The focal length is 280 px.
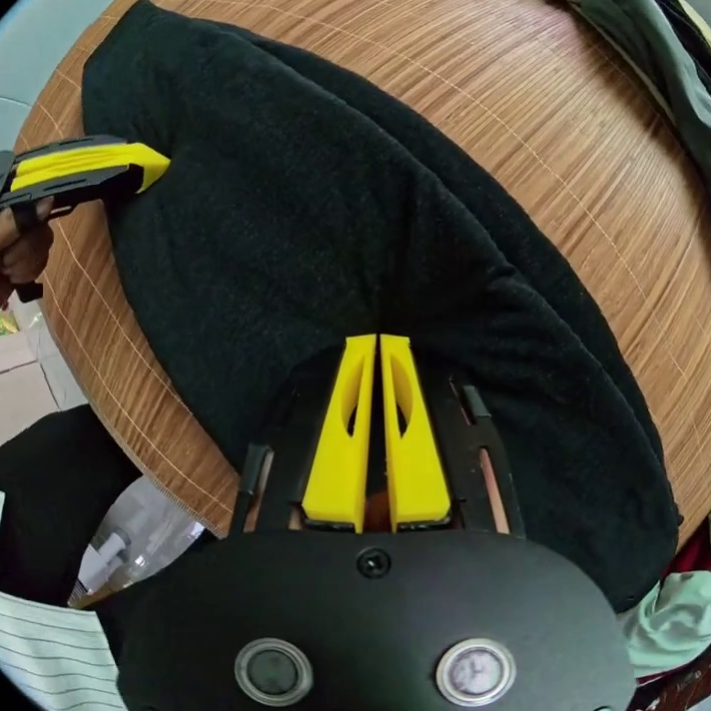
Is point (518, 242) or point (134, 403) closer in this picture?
point (518, 242)

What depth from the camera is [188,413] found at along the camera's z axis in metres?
0.221

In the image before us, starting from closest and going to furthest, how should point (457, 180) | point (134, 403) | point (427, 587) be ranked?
point (427, 587)
point (457, 180)
point (134, 403)

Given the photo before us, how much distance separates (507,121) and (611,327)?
19.0cm

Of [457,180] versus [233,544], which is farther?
[457,180]

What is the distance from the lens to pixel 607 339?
149mm

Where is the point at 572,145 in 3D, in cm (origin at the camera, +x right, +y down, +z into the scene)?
(17.4, -17.4, 14.2)

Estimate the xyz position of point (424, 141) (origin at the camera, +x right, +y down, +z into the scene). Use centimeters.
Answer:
(4.1, -13.7, 14.2)

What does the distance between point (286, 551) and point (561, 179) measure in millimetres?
270

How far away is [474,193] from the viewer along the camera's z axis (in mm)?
147

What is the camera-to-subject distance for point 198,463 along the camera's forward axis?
23.2cm

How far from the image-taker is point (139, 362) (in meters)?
0.219

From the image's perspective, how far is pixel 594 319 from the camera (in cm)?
15.0

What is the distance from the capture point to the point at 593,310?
15.0 cm

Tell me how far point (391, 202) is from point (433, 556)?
0.164m

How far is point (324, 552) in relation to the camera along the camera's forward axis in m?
0.048

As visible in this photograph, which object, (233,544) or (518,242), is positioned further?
(518,242)

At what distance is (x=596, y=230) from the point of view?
0.514 ft

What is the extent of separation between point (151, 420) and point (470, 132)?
373 millimetres

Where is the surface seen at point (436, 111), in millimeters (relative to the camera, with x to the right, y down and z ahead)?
(56, -183, 154)

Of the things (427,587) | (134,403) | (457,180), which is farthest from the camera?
(134,403)

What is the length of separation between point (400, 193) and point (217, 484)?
284 mm

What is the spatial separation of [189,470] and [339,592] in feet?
0.860
